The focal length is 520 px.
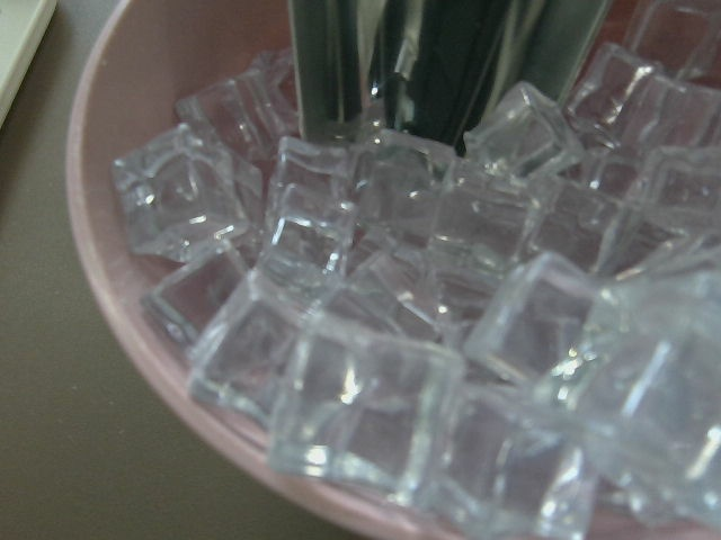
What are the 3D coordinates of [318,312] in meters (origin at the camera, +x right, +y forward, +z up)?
(-0.010, 0.117, -0.009)

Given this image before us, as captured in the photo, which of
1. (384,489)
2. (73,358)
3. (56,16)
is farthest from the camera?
(56,16)

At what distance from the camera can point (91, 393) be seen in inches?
7.65

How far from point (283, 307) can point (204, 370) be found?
0.85 inches

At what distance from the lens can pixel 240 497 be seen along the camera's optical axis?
0.176 metres

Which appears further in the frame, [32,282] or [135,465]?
[32,282]

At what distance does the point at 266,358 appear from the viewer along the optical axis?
0.358 feet

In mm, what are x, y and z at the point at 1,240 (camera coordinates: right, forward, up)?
(-153, 223, 14)

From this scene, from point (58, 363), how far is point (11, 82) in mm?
146

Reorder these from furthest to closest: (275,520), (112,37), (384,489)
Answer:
(275,520)
(112,37)
(384,489)

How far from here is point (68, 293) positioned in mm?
211

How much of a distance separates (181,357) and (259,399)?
0.74 inches

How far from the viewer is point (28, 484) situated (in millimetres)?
183

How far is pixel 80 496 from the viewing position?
0.180 meters

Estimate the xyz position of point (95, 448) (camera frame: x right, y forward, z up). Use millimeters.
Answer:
(-95, 186, -63)

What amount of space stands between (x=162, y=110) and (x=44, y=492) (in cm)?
13.8

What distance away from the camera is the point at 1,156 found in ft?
0.788

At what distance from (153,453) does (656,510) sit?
0.157 m

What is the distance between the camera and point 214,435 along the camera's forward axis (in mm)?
97

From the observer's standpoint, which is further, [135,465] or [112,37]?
[135,465]

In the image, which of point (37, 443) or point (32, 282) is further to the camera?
point (32, 282)

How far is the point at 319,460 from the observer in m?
0.095

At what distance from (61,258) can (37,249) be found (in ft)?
0.040
